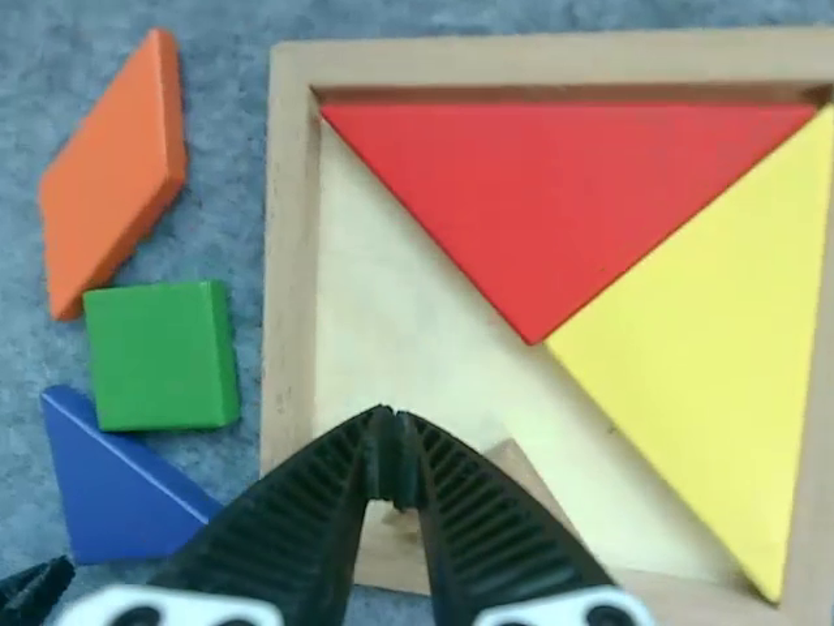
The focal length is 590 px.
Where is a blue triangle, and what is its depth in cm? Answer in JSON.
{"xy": [119, 488], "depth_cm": 14.3}
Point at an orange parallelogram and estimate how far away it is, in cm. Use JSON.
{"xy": [116, 168], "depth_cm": 13.6}
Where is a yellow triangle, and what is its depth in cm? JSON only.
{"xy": [704, 378], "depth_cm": 11.1}
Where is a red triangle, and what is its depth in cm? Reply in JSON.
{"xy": [547, 181], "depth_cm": 11.5}
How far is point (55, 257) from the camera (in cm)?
14.1
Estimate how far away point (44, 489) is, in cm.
15.8
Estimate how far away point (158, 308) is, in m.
0.137
